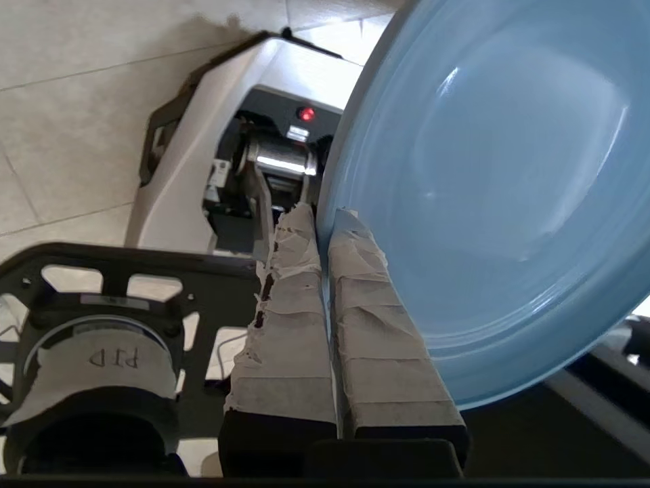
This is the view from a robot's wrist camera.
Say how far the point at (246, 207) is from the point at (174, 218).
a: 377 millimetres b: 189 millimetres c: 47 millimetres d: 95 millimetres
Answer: b: 189 millimetres
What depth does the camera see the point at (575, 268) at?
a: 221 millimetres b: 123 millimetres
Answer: a: 221 millimetres
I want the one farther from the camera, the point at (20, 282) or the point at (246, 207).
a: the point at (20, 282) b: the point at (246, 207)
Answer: b: the point at (246, 207)
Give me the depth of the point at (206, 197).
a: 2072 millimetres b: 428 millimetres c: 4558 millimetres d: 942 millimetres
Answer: d: 942 millimetres
